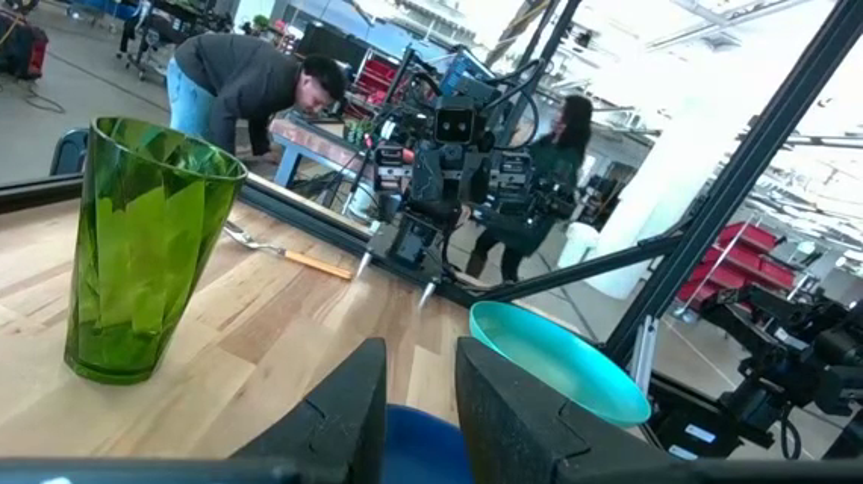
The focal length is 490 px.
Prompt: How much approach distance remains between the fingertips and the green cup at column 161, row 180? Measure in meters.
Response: 0.172 meters.

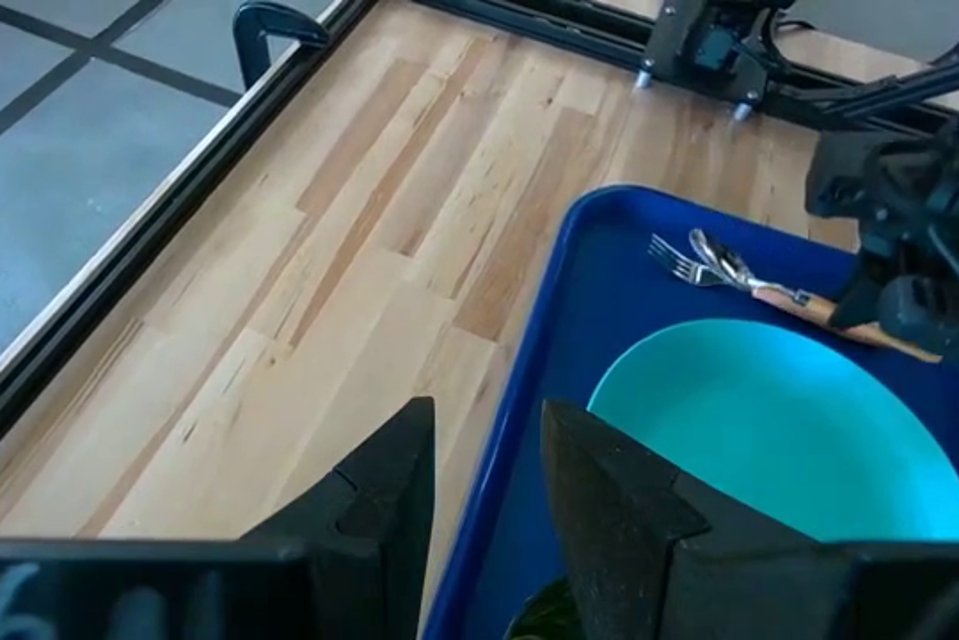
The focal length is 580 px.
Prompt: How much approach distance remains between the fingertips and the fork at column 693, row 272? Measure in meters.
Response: 0.375 meters.

